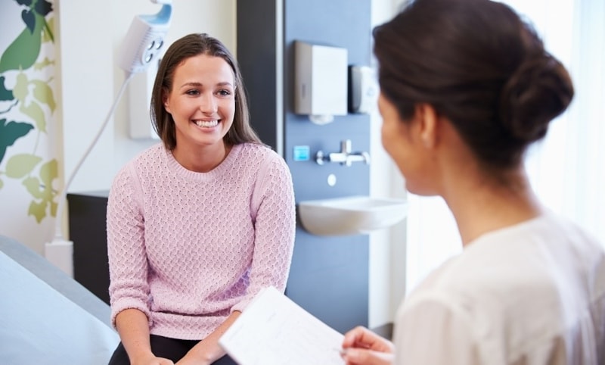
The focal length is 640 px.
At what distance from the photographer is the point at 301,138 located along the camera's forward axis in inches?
105

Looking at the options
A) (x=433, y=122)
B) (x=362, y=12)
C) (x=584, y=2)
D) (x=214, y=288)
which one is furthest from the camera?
(x=362, y=12)

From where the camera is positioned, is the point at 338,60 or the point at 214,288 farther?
the point at 338,60

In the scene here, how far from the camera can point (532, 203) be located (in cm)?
69

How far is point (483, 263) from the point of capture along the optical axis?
0.62 m

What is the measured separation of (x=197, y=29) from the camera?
2.64 meters

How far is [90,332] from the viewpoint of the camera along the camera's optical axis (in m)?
1.55

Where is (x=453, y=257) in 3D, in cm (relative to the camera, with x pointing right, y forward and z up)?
(16, 67, -8)

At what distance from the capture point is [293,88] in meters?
2.65

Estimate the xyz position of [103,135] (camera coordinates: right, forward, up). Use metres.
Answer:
(-0.73, 2.33, 0.17)

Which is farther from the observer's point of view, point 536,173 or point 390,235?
point 390,235

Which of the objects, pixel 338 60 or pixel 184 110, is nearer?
pixel 184 110

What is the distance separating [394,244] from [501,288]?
2.78 meters

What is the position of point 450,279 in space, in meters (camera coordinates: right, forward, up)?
(0.14, 0.62, -0.09)

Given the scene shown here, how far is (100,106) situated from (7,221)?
51 cm

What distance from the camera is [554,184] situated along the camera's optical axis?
8.49 feet

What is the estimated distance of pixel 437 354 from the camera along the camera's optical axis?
0.60 meters

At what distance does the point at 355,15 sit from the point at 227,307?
1853 mm

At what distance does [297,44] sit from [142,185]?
1352mm

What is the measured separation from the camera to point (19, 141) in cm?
216

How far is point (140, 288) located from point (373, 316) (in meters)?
2.09

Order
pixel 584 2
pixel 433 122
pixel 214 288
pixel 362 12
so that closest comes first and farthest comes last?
pixel 433 122 → pixel 214 288 → pixel 584 2 → pixel 362 12

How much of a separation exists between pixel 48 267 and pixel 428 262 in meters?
1.89
